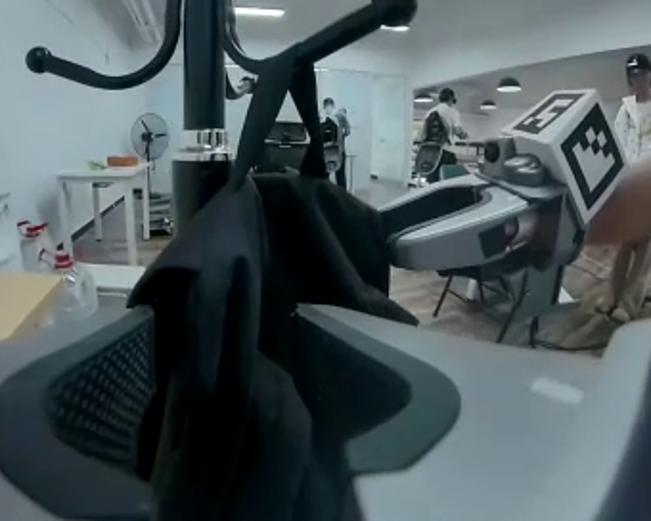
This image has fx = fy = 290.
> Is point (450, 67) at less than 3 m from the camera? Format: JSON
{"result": false}
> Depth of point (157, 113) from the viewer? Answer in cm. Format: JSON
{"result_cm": 369.0}
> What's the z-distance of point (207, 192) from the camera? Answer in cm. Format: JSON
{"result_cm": 17.7}
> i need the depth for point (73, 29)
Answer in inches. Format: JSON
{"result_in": 50.5}
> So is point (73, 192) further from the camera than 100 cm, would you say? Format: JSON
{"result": true}
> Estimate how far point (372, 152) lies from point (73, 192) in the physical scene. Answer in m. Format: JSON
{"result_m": 5.124}
